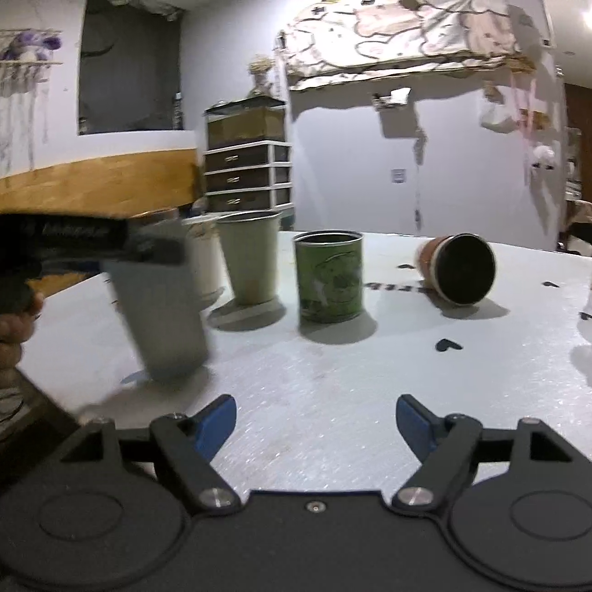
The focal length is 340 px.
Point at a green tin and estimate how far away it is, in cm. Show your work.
Pixel: (328, 255)
Endpoints: (297, 277), (361, 276)
Apparent size = √((361 - 297)² + (277 - 276)²) = 64 px
Physical size ≈ 6.5 cm
Depth = focal length × physical size / apparent size = 340 × 6.5 / 64 = 34.5 cm
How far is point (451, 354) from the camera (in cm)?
27.3
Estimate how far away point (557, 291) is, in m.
0.392
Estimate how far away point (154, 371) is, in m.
0.250
